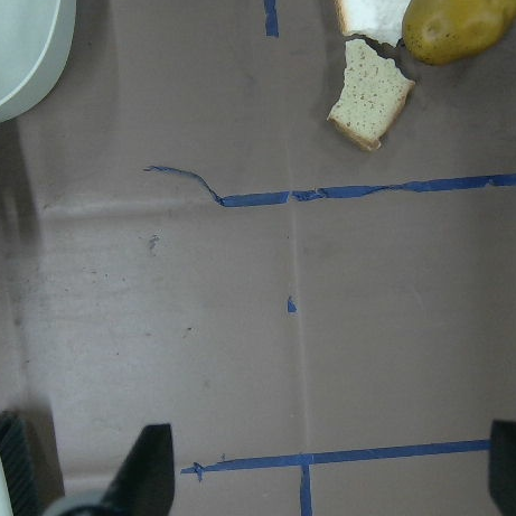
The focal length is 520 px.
<question>find the forward offset of the dustpan from the fingertips along the gripper's pointing direction</question>
<answer>About 29.4 cm.</answer>
<question>how far left or right do the fingers have to go to be in line with the dustpan</question>
<answer>Left by 25.4 cm.</answer>
<question>From the wrist camera's point of view, how high or low is the dustpan relative to the gripper's aim?</question>
<answer>Up by 20.3 cm.</answer>
